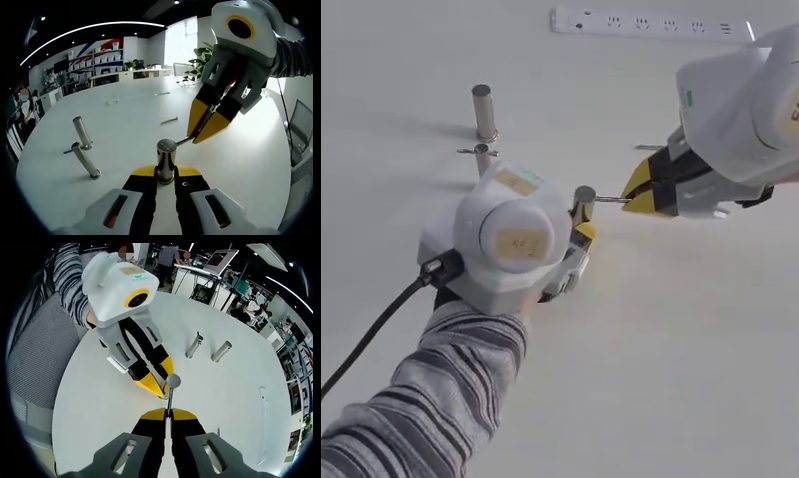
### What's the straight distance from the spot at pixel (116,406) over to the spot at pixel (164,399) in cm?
8.7 centimeters or so.

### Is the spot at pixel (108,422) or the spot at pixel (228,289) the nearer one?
It looks like the spot at pixel (108,422) is nearer.

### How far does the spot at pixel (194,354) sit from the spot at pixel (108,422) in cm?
Roughly 23.6 centimeters.

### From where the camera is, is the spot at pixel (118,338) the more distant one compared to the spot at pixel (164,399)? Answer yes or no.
No.

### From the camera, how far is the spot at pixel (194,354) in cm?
I'd say 24.6 centimeters.

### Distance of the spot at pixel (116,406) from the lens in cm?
Roughly 15.4 centimeters.

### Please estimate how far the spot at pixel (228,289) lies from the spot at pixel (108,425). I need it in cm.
My estimate is 232.3 centimeters.

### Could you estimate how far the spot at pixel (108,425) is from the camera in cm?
It's about 13.3 centimeters away.

